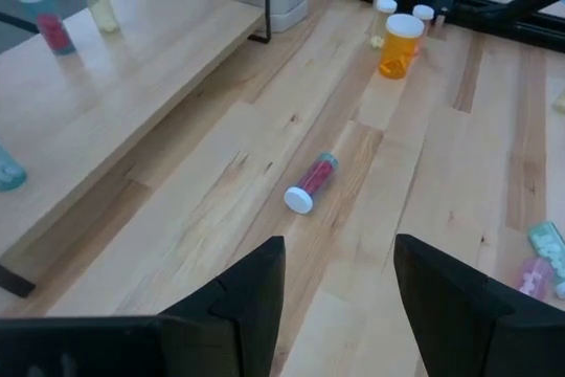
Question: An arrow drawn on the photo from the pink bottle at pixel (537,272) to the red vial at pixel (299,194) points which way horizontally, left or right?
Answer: left

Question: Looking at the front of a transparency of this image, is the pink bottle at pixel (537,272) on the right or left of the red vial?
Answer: right

